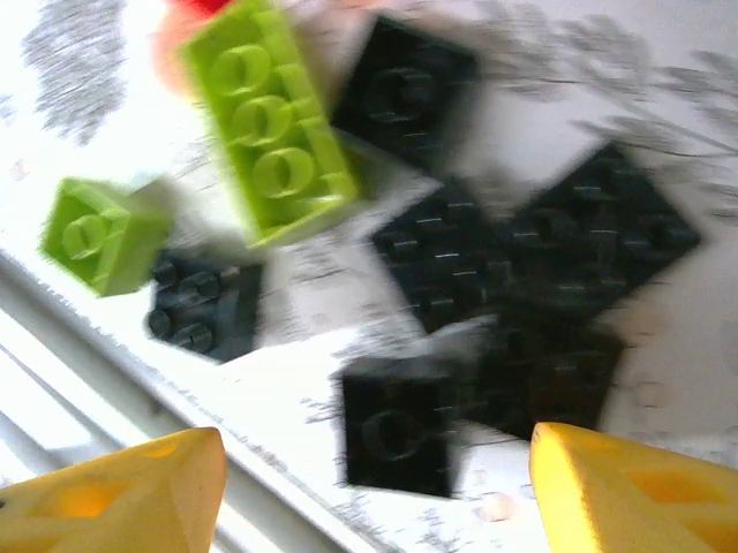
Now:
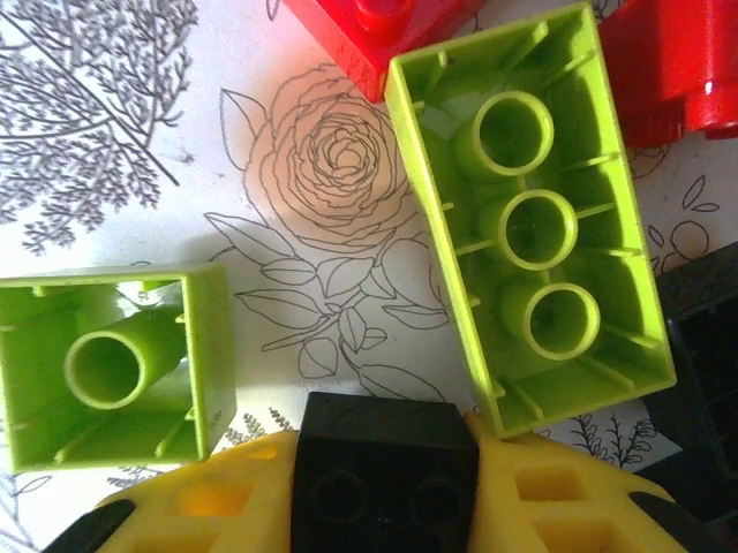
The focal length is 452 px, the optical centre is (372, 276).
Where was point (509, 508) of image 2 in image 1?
on the gripper
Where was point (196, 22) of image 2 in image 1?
[127, 5]
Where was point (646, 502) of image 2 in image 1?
on the gripper
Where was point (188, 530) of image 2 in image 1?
on the gripper
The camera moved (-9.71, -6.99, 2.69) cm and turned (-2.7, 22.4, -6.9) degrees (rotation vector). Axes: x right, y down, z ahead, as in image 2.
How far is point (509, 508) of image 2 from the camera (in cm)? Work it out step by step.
Match in image 1: it moves with the camera, so can't triangulate
Estimated depth ≈ 6.2 cm
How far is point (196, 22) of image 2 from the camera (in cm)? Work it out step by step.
Match in image 1: (127, 5)
Lens distortion: small
With the camera's turn undone = (127, 5) rotated by (2.7, -22.4, 6.9) degrees = (-142, -189)
Disparity in x = -142 − 196 = -338 px
Pixels from centre = -142 − 372 = -514 px
Depth = (focal length × move right − pixels from centre × move ahead) / disparity = (452 × (-9.71) − (-514) × 2.69) / (-338) = (-4388.92 − (-1382.66)) / (-338) = -3006.26 / (-338) = 8.9 cm
